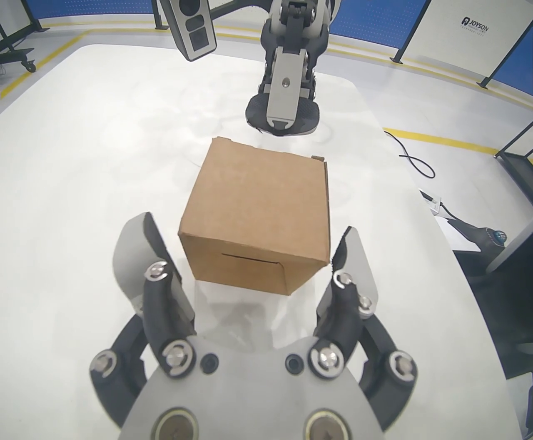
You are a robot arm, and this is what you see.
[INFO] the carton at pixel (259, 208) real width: 7.7 centimetres.
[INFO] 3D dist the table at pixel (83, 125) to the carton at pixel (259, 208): 29.0 centimetres.
